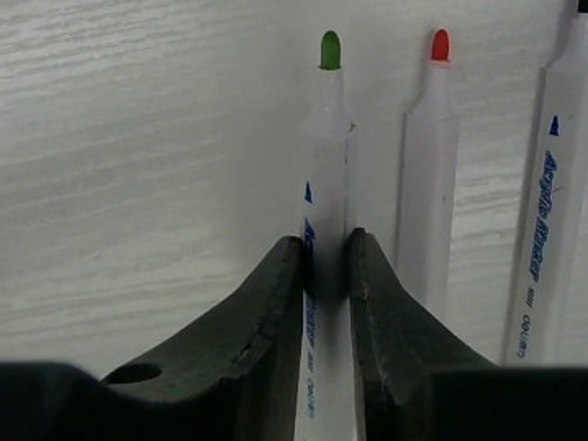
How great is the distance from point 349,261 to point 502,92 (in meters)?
0.06

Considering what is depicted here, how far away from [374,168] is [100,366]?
9.0 centimetres

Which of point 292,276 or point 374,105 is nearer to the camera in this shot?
point 292,276

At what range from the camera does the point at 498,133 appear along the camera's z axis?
15.5cm

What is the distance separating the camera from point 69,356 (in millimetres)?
179

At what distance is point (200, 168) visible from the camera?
160 millimetres

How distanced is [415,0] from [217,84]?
0.165 feet

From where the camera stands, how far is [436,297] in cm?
16.8

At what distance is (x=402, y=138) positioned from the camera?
0.16m

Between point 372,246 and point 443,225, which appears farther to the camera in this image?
point 443,225

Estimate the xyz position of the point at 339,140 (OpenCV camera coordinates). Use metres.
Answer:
(0.010, -0.018, 0.143)

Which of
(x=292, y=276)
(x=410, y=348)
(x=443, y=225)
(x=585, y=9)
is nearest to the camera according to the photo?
(x=410, y=348)

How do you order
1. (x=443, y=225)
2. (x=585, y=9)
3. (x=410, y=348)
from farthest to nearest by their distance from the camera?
(x=443, y=225) → (x=585, y=9) → (x=410, y=348)

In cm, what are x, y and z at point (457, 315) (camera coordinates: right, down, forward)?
(4.4, 2.5, 17.2)

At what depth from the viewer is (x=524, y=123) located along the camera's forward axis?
15.4cm

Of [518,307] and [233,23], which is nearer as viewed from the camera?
[233,23]

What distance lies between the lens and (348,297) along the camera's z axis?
0.477ft

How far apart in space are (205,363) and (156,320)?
0.10 metres

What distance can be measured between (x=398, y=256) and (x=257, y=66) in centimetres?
5.9

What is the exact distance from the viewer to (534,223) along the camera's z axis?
0.16m

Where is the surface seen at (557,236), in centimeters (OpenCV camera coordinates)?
(6.6, 0.4, 15.8)

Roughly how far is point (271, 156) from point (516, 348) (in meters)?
0.08

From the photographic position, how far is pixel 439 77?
148 millimetres
